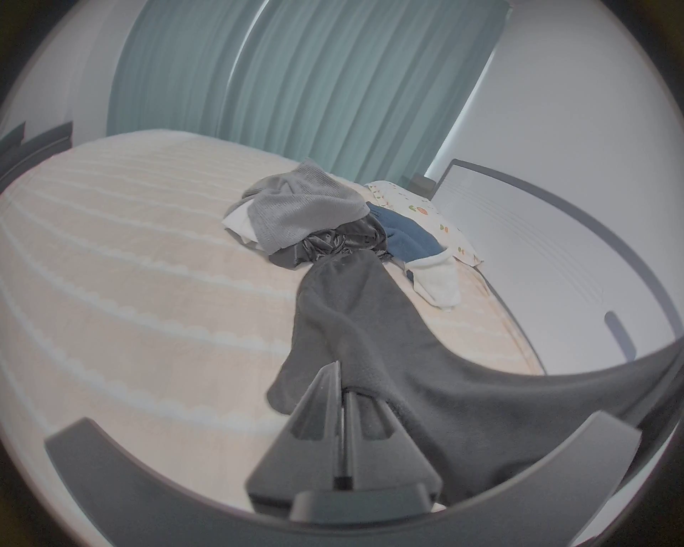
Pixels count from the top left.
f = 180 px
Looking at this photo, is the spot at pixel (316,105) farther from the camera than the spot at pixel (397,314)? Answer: Yep.
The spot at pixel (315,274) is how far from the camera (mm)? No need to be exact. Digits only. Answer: 257
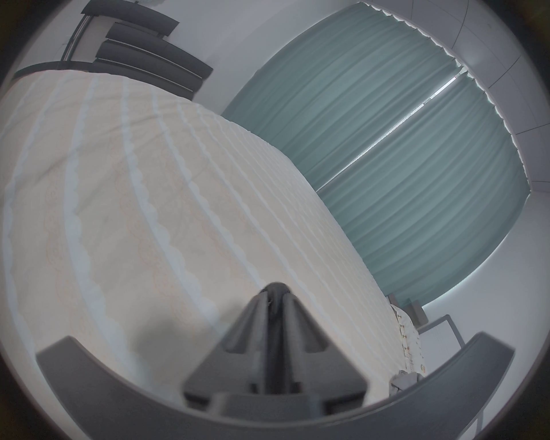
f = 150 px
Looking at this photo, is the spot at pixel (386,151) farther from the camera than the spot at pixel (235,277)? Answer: Yep.
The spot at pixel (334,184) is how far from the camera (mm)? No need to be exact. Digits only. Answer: 1289
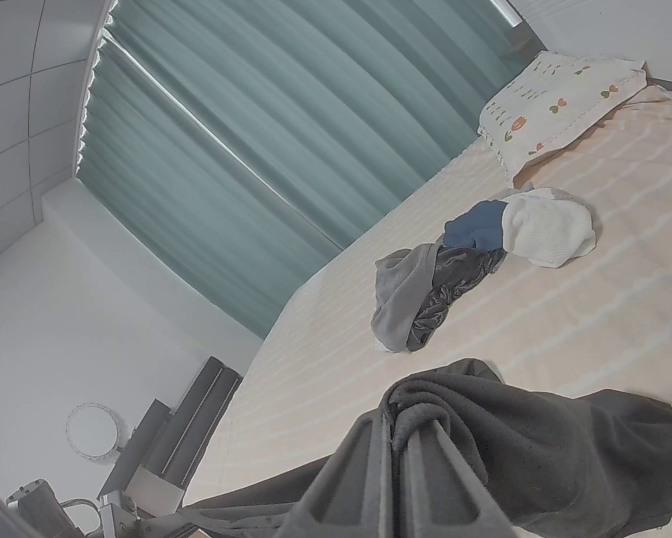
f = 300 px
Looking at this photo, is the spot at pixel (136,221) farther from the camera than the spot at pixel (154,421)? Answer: Yep.
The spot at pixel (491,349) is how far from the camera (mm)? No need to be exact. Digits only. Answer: 407
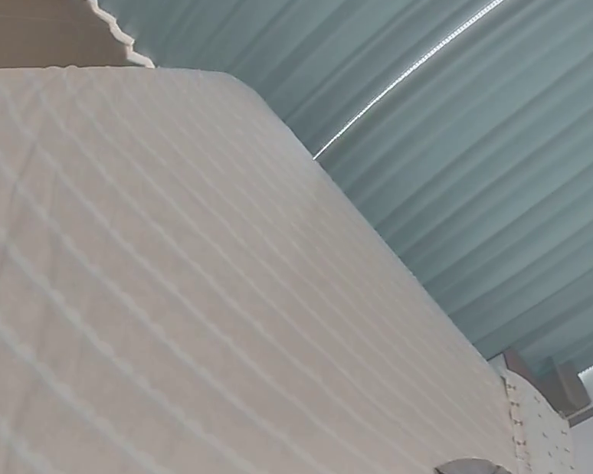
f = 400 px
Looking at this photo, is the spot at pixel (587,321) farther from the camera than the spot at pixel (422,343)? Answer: Yep.
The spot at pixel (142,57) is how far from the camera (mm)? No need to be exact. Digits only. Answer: 1980
